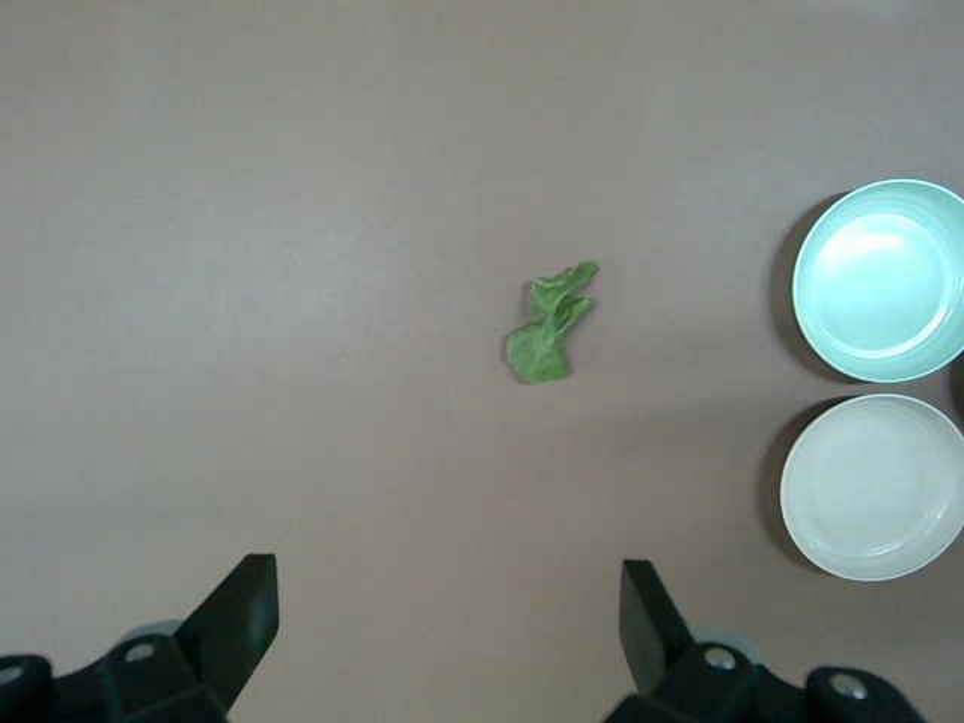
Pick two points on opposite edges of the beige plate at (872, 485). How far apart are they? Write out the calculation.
Physical size ≈ 19.7 cm
Opposite edges: (871, 395), (871, 582)
Apparent size = 582 - 395 = 187 px
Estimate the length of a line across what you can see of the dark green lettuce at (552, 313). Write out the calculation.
Physical size ≈ 12.1 cm
Opposite edges: (529, 382), (568, 268)
Apparent size = √((568 - 529)² + (382 - 268)²) = 120 px
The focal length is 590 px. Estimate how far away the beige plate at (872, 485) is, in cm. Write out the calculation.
Distance from the camera = focal length × physical size / apparent size = 590 × 19.7 / 187 = 62.2 cm
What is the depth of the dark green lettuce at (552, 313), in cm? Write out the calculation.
Distance from the camera = focal length × physical size / apparent size = 590 × 12.1 / 120 = 59.5 cm
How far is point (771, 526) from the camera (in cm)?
62.2
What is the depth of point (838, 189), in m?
0.581
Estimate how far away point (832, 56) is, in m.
0.567
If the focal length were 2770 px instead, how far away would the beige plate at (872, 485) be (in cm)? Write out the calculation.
Distance from the camera = focal length × physical size / apparent size = 2770 × 19.7 / 187 = 291.8 cm
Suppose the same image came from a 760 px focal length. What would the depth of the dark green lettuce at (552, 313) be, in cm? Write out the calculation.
Distance from the camera = focal length × physical size / apparent size = 760 × 12.1 / 120 = 76.6 cm
